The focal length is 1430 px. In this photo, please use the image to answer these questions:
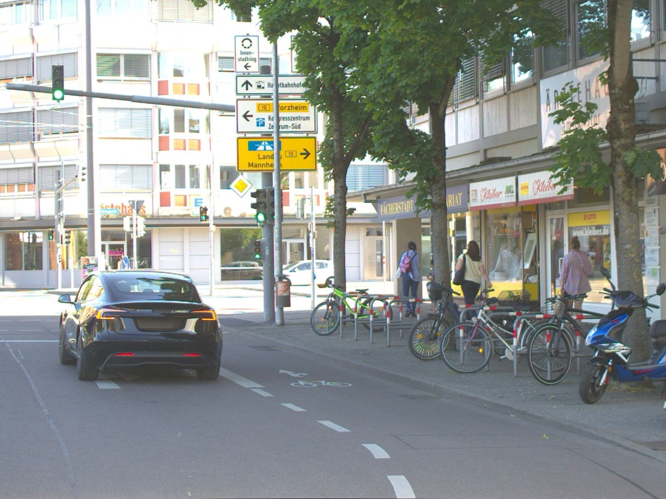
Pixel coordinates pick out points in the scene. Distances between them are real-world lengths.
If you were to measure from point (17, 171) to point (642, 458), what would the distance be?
231 ft

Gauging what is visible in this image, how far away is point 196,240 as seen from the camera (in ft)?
255

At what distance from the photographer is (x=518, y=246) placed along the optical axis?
1294 inches

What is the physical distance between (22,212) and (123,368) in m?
62.9

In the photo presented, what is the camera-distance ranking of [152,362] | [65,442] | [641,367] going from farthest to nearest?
[152,362] → [641,367] → [65,442]

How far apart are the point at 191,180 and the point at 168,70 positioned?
6.09 meters

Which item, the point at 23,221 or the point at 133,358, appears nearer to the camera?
the point at 133,358

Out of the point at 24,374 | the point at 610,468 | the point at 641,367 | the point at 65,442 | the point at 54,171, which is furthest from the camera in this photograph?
the point at 54,171

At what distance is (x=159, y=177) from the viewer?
7685 centimetres

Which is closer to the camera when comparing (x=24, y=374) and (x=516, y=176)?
(x=24, y=374)

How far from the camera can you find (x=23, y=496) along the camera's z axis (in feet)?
30.3

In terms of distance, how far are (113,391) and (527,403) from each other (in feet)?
16.5

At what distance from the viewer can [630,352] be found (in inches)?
581

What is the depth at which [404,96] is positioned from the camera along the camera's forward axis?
19.6 metres

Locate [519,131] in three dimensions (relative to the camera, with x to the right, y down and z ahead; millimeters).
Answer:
(4123, -2594, 31611)

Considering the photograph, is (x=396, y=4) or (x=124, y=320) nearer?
(x=396, y=4)

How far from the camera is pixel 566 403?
1522 cm

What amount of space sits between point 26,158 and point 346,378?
202ft

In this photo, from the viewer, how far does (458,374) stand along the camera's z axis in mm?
18803

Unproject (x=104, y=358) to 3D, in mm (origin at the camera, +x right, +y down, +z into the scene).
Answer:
(-2761, 1310, 17208)

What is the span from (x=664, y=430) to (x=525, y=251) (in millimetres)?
19698

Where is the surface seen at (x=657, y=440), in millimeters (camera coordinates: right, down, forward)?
(2768, 1615, 12205)

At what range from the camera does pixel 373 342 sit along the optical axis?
81.6ft
